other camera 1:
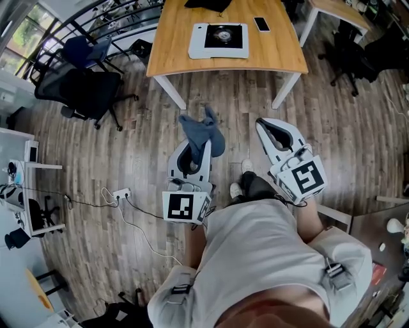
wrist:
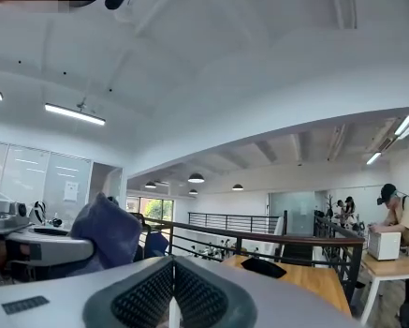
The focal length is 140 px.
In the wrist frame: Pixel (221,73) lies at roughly 236 cm from the camera.
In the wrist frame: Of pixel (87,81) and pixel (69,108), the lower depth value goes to pixel (87,81).
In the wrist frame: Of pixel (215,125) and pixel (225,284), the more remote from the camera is pixel (215,125).
